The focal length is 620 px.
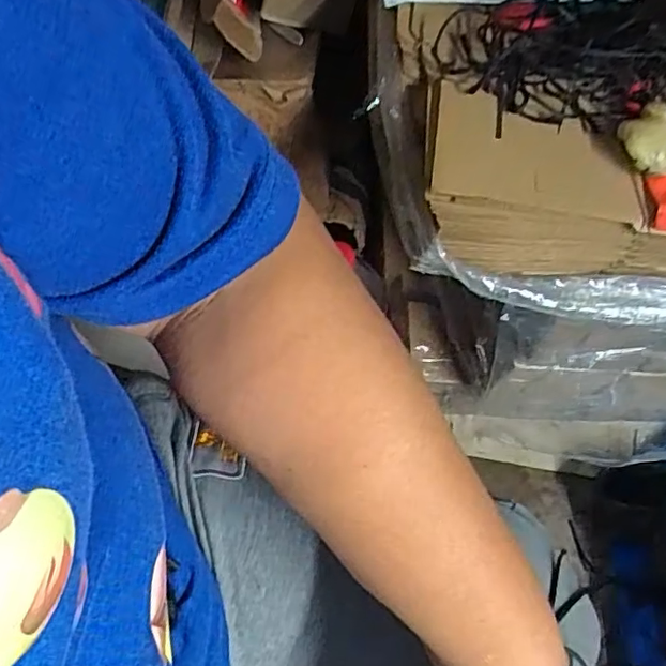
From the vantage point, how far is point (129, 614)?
0.624ft

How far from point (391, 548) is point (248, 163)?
0.142 m

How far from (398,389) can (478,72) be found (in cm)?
26.1

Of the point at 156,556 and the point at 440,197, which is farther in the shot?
the point at 440,197

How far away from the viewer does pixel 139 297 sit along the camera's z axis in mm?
199

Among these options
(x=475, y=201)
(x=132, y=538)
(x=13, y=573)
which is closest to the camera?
(x=13, y=573)

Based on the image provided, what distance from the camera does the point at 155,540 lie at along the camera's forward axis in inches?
8.44

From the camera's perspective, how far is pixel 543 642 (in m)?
0.218

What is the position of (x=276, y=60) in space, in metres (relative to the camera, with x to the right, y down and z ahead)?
(-0.047, -0.225, 0.527)

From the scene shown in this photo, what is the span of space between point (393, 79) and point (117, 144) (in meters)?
0.290

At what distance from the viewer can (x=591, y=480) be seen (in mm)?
749

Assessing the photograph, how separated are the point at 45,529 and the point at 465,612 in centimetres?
15.0

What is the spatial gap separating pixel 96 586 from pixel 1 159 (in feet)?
0.394

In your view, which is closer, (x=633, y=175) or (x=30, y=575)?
(x=30, y=575)

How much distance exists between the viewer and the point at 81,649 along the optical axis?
0.555 ft

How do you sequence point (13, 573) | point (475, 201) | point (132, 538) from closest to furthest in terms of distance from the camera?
point (13, 573) → point (132, 538) → point (475, 201)

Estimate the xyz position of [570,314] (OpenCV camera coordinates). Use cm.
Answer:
(14.8, -1.1, 39.1)

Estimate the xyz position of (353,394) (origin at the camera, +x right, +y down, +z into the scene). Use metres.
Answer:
(0.007, 0.021, 0.212)

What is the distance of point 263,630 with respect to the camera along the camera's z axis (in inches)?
11.90

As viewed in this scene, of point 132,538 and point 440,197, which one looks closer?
point 132,538

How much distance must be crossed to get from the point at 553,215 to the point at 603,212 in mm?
28

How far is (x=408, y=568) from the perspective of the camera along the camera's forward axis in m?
0.220

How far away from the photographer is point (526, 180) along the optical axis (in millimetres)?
367
